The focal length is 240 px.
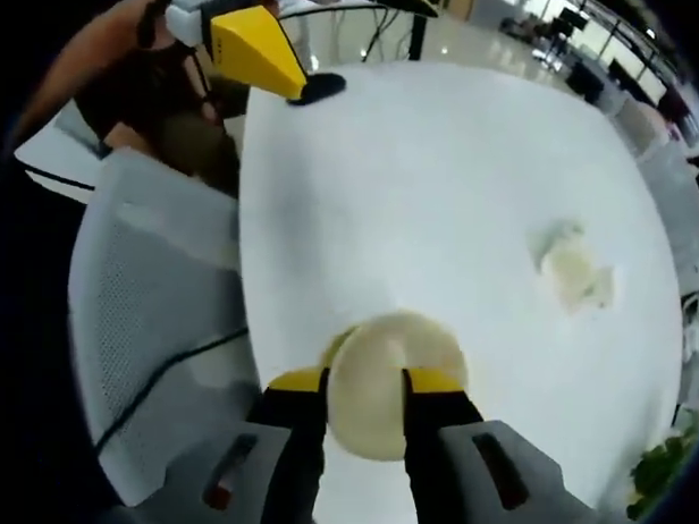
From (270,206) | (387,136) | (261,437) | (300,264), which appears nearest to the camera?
(261,437)

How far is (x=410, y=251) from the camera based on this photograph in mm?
243

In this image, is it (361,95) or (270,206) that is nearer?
(270,206)

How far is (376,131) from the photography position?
11.66 inches

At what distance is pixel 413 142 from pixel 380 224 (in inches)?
5.38

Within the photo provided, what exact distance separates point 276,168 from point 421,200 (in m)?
0.185

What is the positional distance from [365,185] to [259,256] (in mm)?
144

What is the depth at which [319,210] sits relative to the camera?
261mm

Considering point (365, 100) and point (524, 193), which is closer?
point (524, 193)

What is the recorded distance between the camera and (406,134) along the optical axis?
29.3cm

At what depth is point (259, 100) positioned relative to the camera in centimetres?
33.7

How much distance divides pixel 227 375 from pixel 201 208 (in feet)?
0.602

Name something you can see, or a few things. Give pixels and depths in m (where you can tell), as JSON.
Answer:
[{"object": "white table", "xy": [441, 192], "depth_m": 0.263}, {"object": "paper cup", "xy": [385, 379]}]

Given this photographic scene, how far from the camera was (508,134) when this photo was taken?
0.979ft

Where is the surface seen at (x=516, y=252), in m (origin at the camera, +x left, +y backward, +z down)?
(-0.199, -0.238, -0.012)

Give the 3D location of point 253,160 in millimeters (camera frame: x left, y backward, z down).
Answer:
(132, -290, -138)

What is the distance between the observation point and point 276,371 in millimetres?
212

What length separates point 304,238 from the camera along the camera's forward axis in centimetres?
25.1
